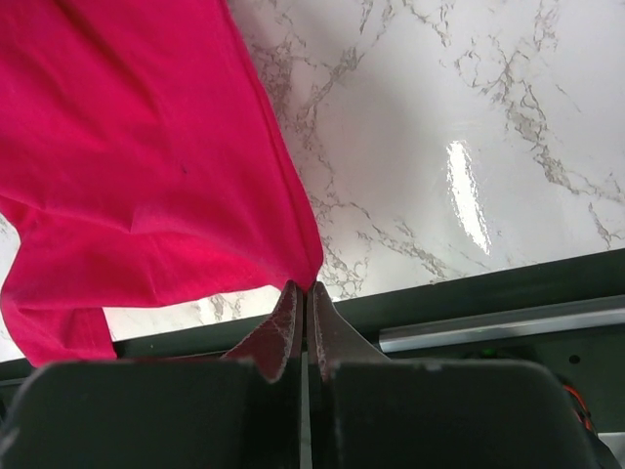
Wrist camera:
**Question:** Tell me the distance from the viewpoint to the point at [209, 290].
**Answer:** 291 mm or so.

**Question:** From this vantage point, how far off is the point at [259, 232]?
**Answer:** Roughly 250 mm from the viewpoint.

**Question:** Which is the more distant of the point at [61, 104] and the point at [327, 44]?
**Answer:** The farther one is the point at [61, 104].

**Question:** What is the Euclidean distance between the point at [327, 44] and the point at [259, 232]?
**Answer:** They're about 131 mm apart.

